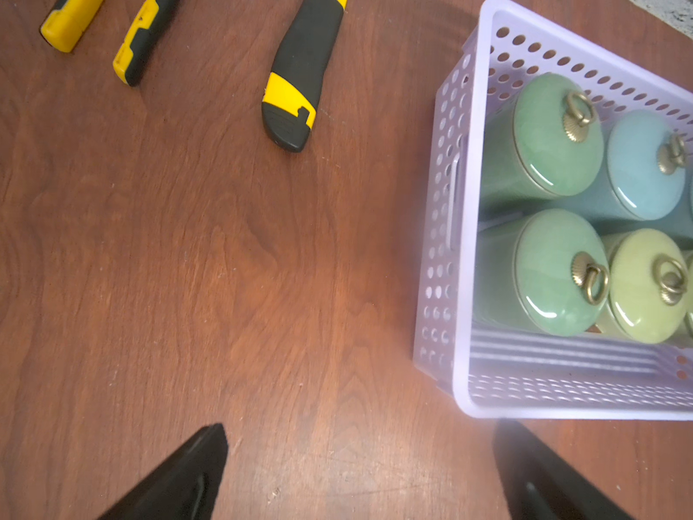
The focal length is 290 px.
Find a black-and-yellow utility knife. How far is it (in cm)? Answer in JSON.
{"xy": [304, 53], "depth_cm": 21.9}
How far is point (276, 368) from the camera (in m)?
0.215
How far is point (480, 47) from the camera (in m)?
0.186
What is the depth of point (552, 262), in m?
0.179
